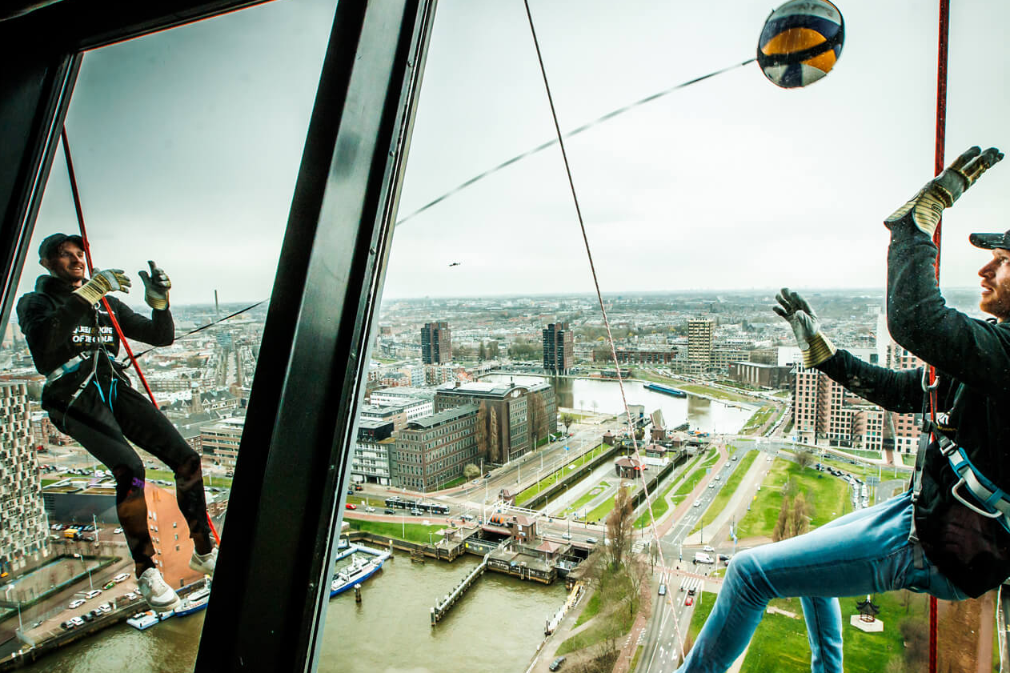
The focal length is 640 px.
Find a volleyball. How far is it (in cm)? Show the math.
Position in the image: (802, 42)
Edges: (771, 80), (831, 2)
Size in pixels = sqrt((831 - 771)^2 + (80 - 2)^2) = 98 px
True size: about 20.2 cm
Distance from the camera = focal length * true size / size in pixels = 640 * 20.2 / 98 = 131.9 cm
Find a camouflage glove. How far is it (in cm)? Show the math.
Position in the image: (946, 189)
Edges: (887, 226), (996, 148)
Size in pixels = sqrt((996 - 887)^2 + (226 - 148)^2) = 134 px
True size: about 22.2 cm
Distance from the camera = focal length * true size / size in pixels = 640 * 22.2 / 134 = 106.0 cm
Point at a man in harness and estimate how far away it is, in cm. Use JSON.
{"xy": [964, 455], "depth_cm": 111.2}
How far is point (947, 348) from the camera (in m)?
0.974
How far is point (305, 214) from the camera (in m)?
1.298
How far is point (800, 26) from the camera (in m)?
1.302
